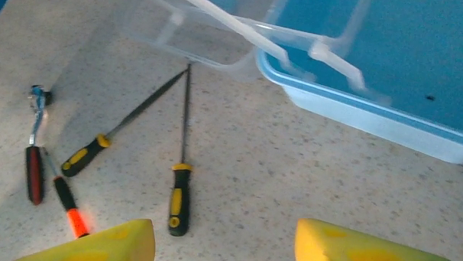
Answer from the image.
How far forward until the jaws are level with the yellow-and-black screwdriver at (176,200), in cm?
~13.0 cm
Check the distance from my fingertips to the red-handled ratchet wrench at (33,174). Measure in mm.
~318 mm
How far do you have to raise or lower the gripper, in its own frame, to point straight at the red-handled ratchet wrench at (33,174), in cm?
12.5 cm down
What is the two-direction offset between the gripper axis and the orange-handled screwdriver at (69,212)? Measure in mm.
155 mm to the left and 143 mm down
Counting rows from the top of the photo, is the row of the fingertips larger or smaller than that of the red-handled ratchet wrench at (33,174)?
larger
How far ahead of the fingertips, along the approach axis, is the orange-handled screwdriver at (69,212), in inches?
~6.4 in
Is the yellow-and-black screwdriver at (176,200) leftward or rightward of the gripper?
left
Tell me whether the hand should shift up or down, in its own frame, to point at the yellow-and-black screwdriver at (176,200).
down
